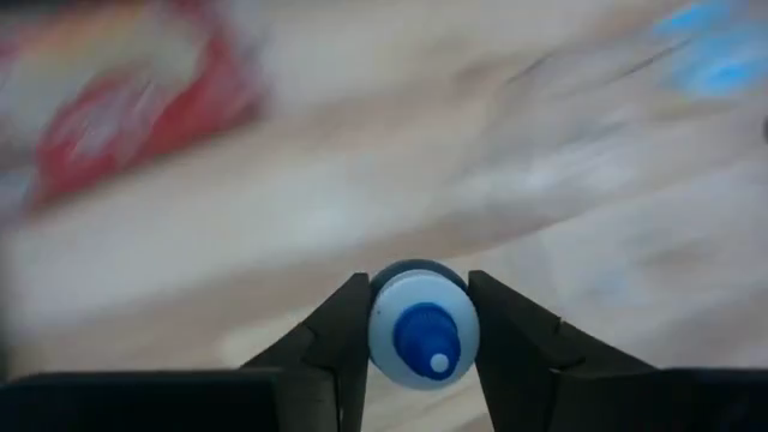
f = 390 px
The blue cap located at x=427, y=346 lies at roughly 78 mm from the camera.
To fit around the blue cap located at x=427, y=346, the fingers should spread 15 mm.
